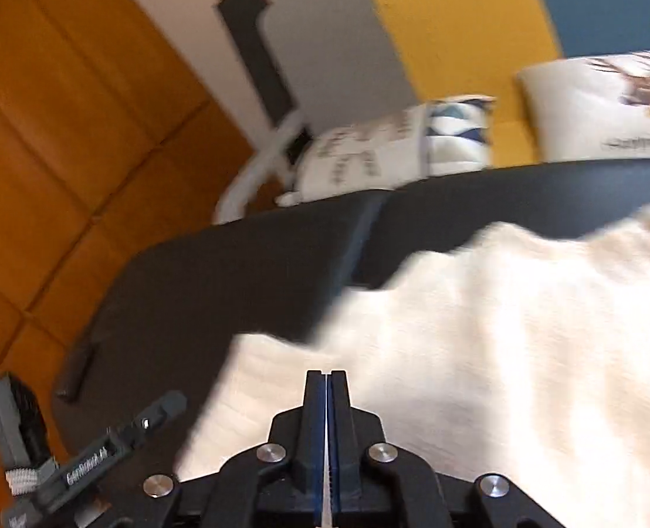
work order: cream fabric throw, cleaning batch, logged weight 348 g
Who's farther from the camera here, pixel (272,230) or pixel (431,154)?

Pixel (431,154)

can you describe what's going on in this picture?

a black gripper is pointing at a cream cloth spread over a dark padded surface. behind it are a couple of printed cushions against colored panels, and there's an orange-brown paneled area on the left. the view is tilted and a bit blurry.

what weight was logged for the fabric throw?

the logged weight is 348 g.

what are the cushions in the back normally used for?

resting or leaning on

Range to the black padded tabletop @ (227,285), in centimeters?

Around 52 cm

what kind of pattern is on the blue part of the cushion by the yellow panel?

geometric shapes in blue and white

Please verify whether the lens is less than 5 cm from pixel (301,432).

Nope

